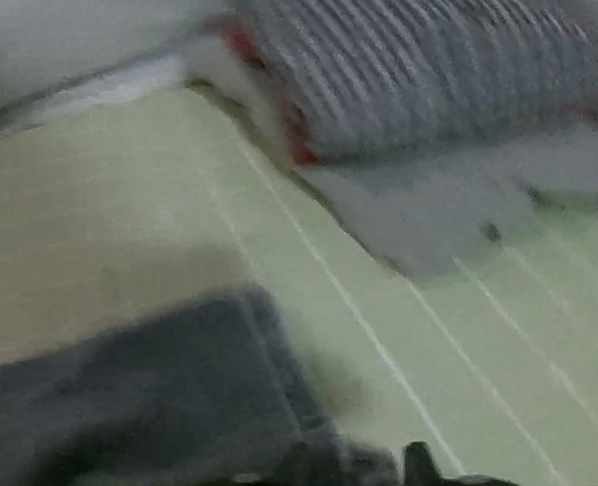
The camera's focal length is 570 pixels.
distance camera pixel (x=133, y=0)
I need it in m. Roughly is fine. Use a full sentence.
The z-distance from the camera to pixel (x=133, y=0) is 0.50 m.
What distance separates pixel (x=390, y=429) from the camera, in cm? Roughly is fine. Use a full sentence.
Pixel (x=390, y=429) is at a depth of 23 cm.
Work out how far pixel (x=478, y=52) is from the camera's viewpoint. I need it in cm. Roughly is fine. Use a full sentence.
Looking through the camera, pixel (x=478, y=52) is about 30 cm away.
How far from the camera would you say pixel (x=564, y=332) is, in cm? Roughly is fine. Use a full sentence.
Pixel (x=564, y=332) lies at roughly 27 cm from the camera.
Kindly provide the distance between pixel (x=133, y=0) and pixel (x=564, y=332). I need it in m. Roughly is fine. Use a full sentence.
The real-world distance between pixel (x=133, y=0) and pixel (x=564, y=332) is approximately 0.47 m.
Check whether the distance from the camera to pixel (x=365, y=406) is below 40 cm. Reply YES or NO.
YES
